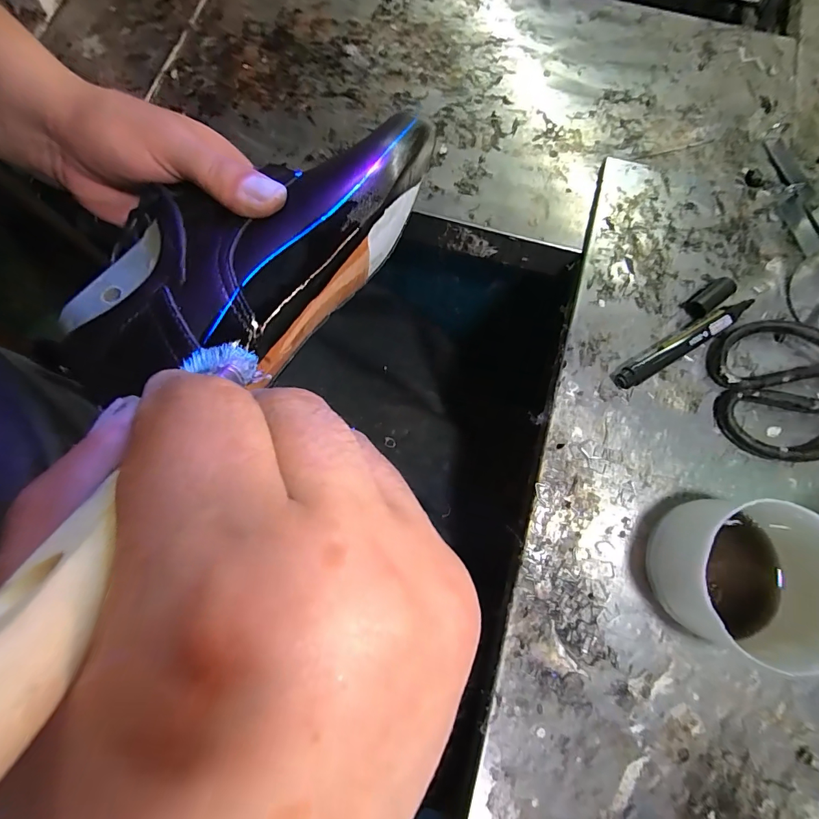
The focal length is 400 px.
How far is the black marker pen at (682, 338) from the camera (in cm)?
31.2
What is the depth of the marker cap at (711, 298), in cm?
31.8
